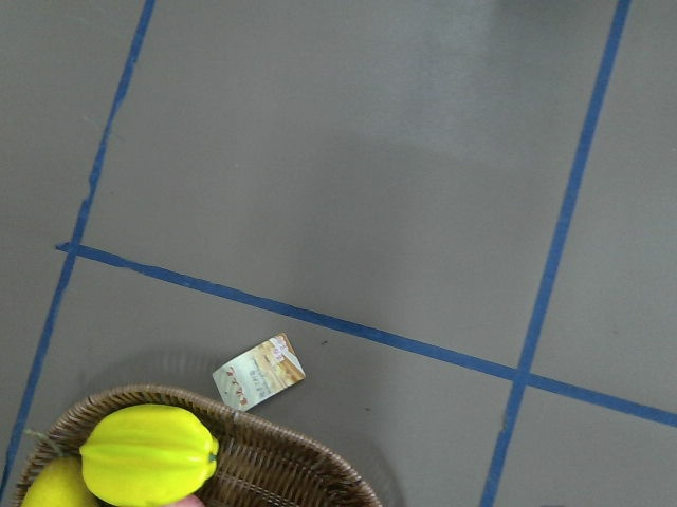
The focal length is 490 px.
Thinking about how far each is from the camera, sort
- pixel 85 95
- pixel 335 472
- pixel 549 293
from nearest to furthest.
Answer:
pixel 335 472 < pixel 549 293 < pixel 85 95

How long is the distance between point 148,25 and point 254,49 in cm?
10.3

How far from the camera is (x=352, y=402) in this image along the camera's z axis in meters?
0.400

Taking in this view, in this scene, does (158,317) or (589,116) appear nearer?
(589,116)

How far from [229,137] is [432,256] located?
0.666 ft

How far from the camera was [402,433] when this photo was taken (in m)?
0.394

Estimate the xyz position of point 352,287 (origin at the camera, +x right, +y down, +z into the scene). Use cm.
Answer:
(1.1, 3.0, 40.7)

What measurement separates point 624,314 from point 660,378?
5.5 cm

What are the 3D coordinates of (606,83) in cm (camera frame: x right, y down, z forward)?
(21.5, -13.6, 39.4)

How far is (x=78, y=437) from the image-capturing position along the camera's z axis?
1.285 ft

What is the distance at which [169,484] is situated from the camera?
1.128 ft

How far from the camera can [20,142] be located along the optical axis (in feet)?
1.481

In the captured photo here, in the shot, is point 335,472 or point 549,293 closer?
point 335,472

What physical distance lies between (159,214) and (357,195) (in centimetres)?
17.5

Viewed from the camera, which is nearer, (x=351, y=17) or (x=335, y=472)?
(x=335, y=472)

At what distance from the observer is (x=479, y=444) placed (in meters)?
0.387

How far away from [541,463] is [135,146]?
0.431 m

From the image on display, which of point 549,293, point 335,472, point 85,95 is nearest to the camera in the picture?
point 335,472

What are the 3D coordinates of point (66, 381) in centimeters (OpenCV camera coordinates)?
(-24.1, 11.5, 43.0)

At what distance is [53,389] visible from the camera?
431mm

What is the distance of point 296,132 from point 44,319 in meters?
0.280

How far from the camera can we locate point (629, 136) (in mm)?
389

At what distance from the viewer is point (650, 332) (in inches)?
14.86
